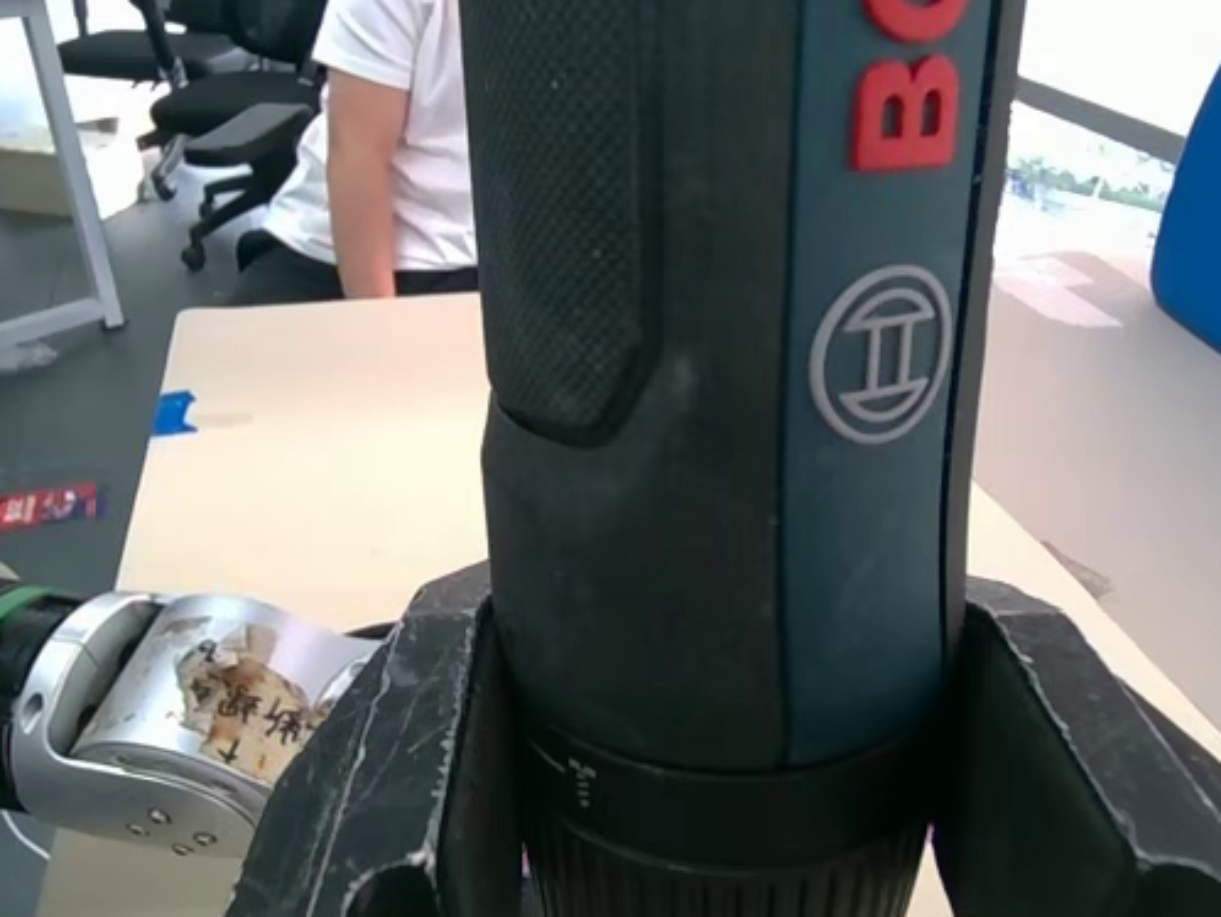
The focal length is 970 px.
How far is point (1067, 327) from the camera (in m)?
0.63
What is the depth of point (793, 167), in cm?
5.6
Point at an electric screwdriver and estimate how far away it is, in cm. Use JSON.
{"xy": [739, 99], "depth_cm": 5.5}
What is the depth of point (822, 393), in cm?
6.0
